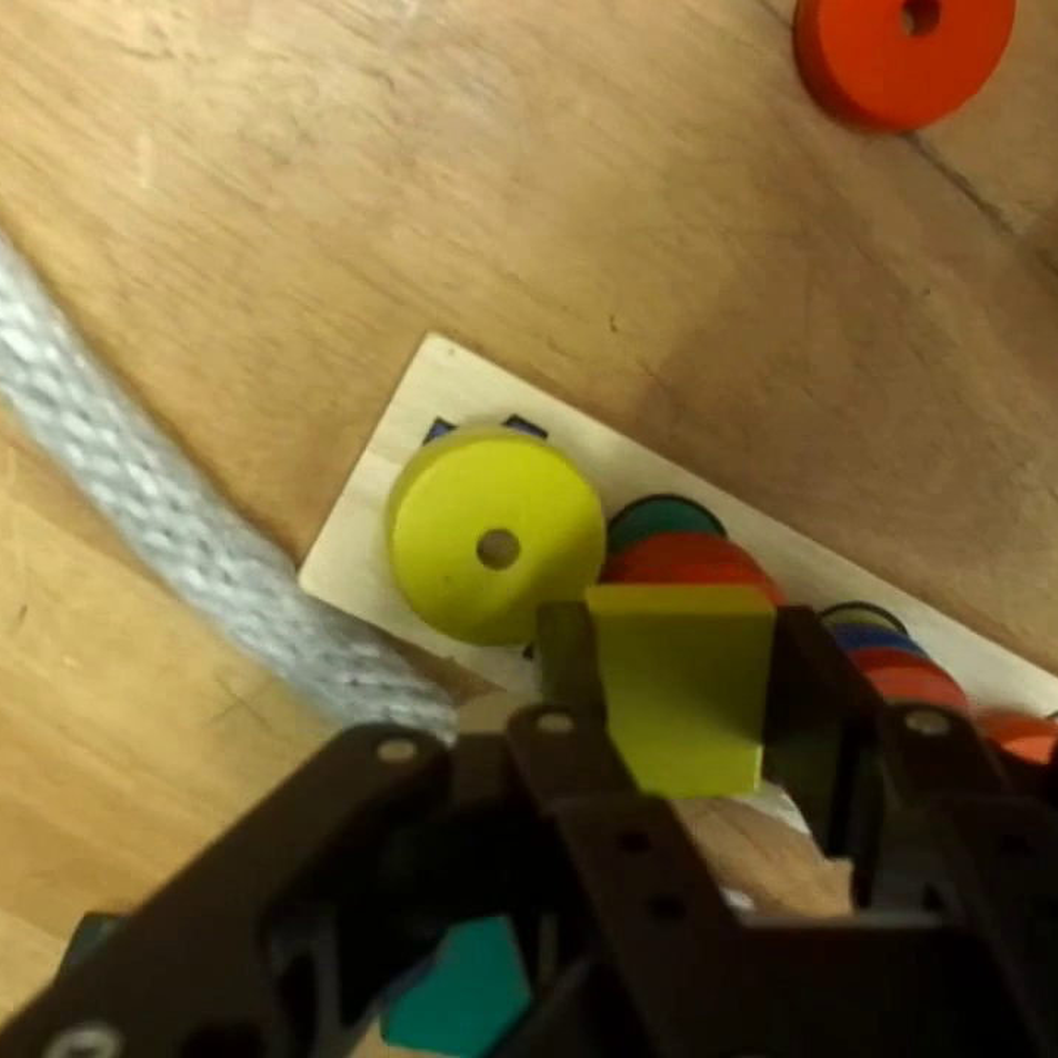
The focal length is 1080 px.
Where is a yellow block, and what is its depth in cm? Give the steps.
Position in the image: (684, 694)
Opposite edges: (681, 584), (681, 797)
Size in pixels = 797 - 584 = 213 px
Actual size ≈ 3.4 cm
Depth = focal length · actual size / size in pixels = 1080 · 3.4 / 213 = 17.2 cm
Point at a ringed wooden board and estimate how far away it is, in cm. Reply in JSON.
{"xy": [350, 553], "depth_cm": 19.7}
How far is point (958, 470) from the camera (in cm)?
21.3
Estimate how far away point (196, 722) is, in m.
0.213
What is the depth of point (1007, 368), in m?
0.208
